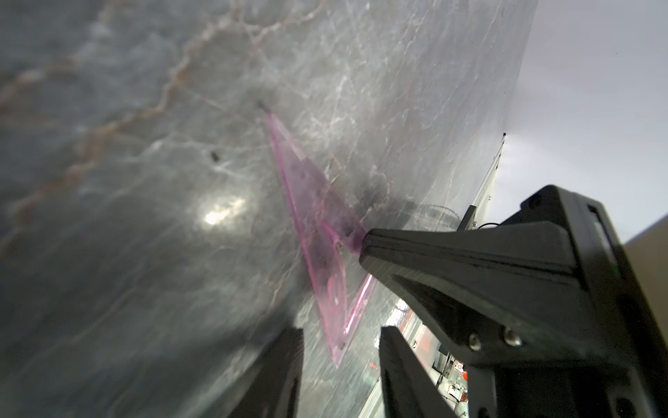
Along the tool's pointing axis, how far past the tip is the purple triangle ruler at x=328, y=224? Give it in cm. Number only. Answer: 1.8
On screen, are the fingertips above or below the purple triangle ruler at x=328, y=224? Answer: below
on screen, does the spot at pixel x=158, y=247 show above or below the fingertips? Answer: above
